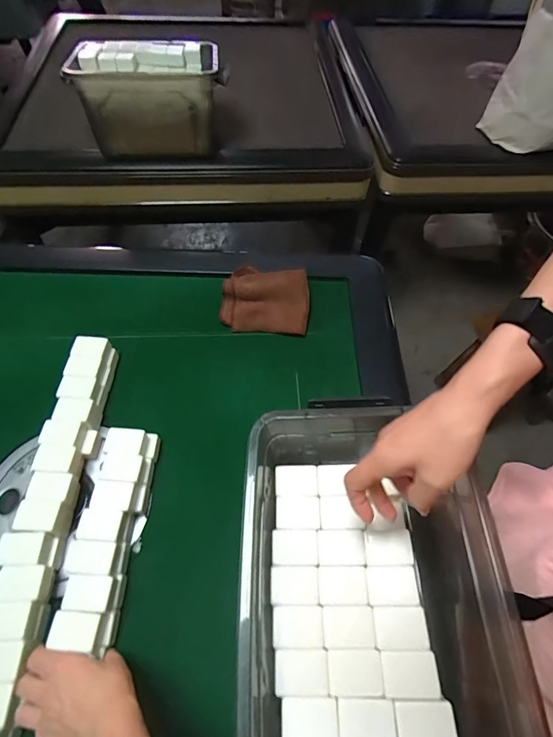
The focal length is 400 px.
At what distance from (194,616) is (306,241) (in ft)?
5.579

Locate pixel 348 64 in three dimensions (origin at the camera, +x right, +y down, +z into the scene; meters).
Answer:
(0.226, -0.955, 1.253)

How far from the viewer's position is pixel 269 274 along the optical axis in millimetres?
734

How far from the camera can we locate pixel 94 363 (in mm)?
602

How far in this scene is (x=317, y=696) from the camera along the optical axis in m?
0.360

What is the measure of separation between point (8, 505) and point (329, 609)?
1.437ft

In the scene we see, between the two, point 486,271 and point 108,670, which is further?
point 486,271

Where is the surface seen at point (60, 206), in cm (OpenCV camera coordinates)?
(-53.9, -40.6, 99.8)

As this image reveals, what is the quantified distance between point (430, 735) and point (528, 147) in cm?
125.1

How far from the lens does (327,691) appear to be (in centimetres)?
36.3

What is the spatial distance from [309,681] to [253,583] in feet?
0.337

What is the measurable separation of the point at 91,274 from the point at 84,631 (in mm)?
581

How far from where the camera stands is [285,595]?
40.5 cm

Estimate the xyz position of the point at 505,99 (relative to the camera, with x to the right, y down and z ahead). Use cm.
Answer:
(58.2, -68.5, 101.4)

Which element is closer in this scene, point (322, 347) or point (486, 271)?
point (322, 347)

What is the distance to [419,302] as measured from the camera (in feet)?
6.227

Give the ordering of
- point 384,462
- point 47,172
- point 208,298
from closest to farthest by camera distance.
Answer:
point 384,462 < point 208,298 < point 47,172

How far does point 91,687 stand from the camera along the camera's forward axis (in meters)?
0.343

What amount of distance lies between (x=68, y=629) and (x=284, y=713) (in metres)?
0.241

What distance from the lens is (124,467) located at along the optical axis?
0.516m

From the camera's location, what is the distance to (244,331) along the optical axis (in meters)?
0.700

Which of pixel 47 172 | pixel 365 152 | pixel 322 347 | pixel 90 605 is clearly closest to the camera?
pixel 90 605

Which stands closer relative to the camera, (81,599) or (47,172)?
(81,599)
